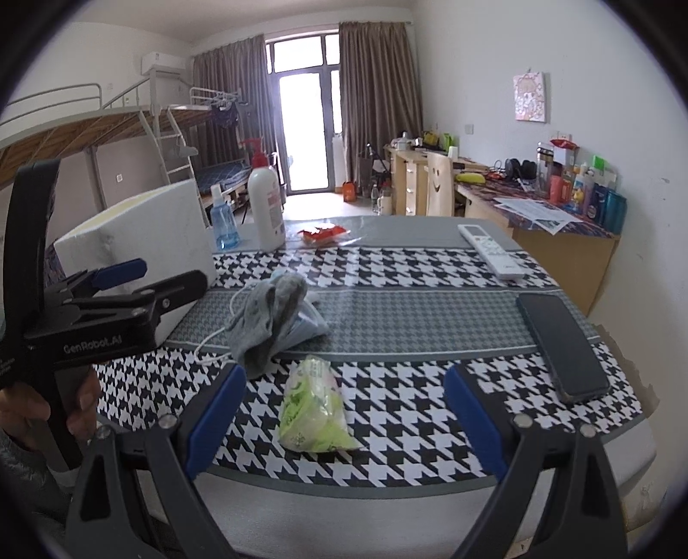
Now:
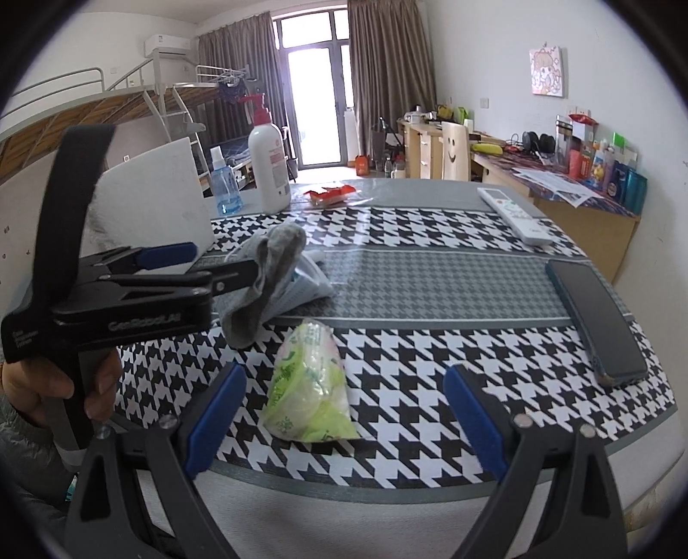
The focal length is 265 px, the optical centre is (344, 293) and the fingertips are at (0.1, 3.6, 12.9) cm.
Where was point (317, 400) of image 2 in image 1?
[324, 419]
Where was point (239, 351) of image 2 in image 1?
[251, 381]
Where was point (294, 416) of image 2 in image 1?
[306, 432]
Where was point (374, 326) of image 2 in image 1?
[364, 359]
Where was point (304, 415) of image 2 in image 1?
[313, 430]
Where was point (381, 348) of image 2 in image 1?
[370, 378]
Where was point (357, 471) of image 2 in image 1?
[355, 474]
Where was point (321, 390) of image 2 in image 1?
[326, 411]
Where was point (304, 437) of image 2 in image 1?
[314, 448]
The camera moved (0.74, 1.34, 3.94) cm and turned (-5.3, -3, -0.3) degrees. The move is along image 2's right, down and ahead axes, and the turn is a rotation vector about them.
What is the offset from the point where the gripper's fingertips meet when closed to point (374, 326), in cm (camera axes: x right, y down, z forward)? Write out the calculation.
Match in image 1: (364, 359)
Lens distortion: small
Without the rotation = (364, 359) rotated by (5.3, 3, 0.3) degrees = (377, 334)
Parallax in y = 334 - 326 = 8 px, too small to triangulate
Estimated depth ≈ 19.3 cm
Right of the camera = (x - centre x) * depth / focal length = (374 - 344) * 19.3 / 265 = 2.2 cm
Down from the camera = (y - centre y) * depth / focal length = (326 - 293) * 19.3 / 265 = 2.4 cm
From the fingertips = (right, down, depth) - fingertips = (2.2, 2.4, 19.3) - (0.1, 3.6, 12.9) = (2.1, -1.2, 6.4) cm
Would the fingertips close on that exact spot? no
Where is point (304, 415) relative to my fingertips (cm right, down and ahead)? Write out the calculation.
Match in image 1: (313, 430)
Lens distortion: large, but it mostly cancels out here
Without the rotation = (313, 430) rotated by (5.3, 3, 0.3) degrees = (327, 400)
Parallax in x = 327 - 304 = 23 px
Pixels from centre = 327 - 344 = -17 px
Depth = (focal length * move right - pixels from centre * move ahead) / parallax = (265 * 0.74 - (-17) * 3.94) / 23 = (196.1 - (-66.98)) / 23 = 263.08 / 23 = 11.4 cm
Right of the camera ≈ -1.9 cm
Down from the camera ≈ 5.7 cm
From the fingertips = (right, down, depth) - fingertips = (-1.9, 5.7, 11.4) - (0.1, 3.6, 12.9) = (-2.0, 2.1, -1.5) cm
Would the fingertips close on that exact spot? maybe
